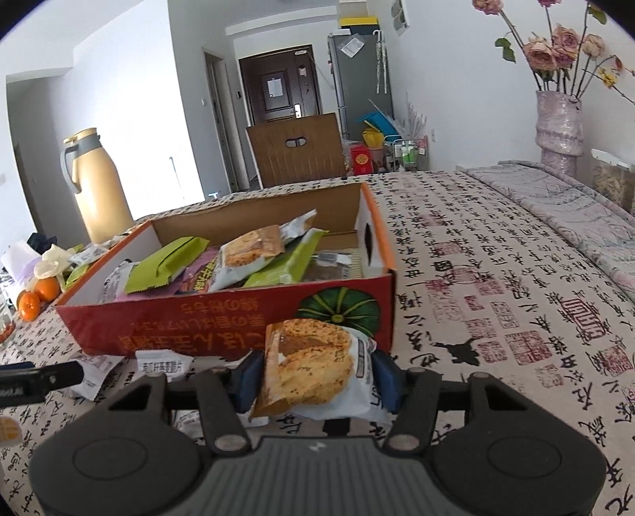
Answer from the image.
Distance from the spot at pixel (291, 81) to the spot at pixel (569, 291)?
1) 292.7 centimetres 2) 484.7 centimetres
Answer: 2)
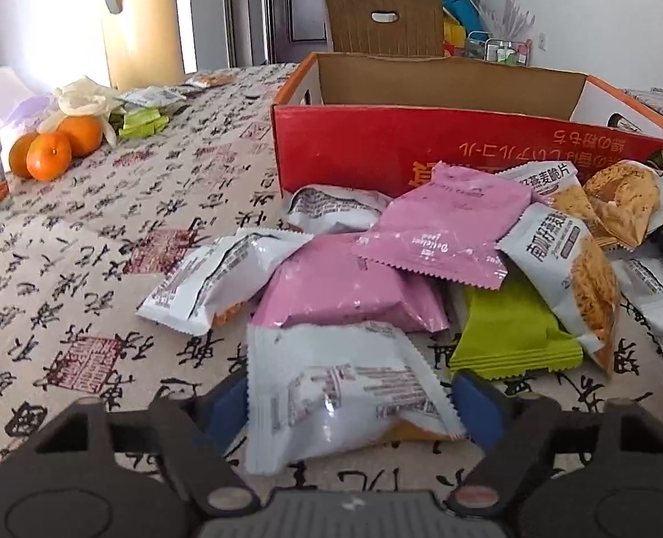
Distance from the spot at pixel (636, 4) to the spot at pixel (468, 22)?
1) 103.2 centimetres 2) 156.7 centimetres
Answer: 2)
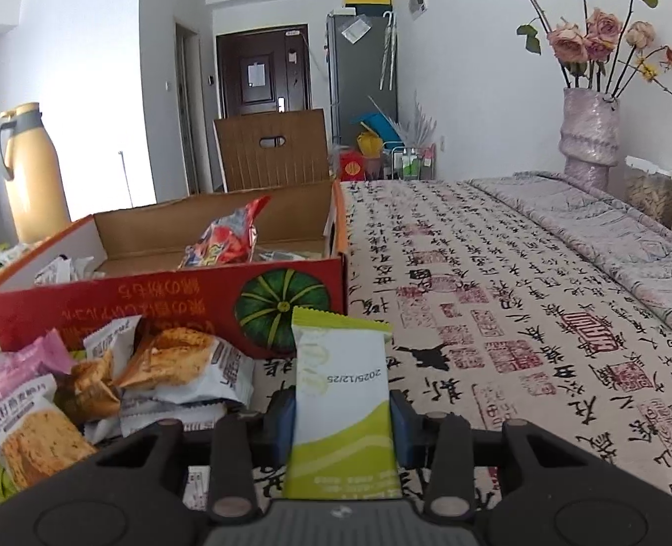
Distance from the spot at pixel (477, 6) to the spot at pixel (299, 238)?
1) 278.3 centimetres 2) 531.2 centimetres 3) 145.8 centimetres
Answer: 3)
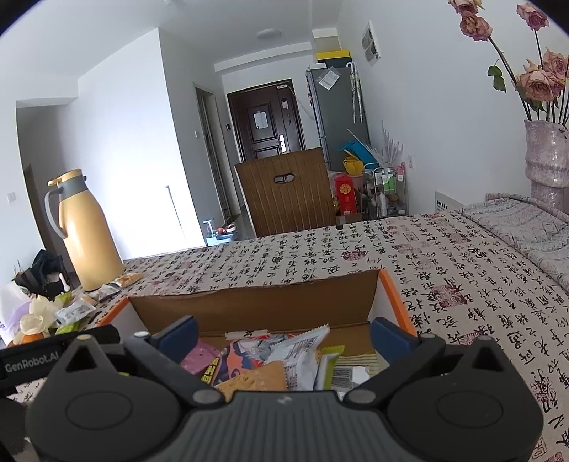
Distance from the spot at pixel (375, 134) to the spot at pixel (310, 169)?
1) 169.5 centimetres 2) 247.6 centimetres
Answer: 1)
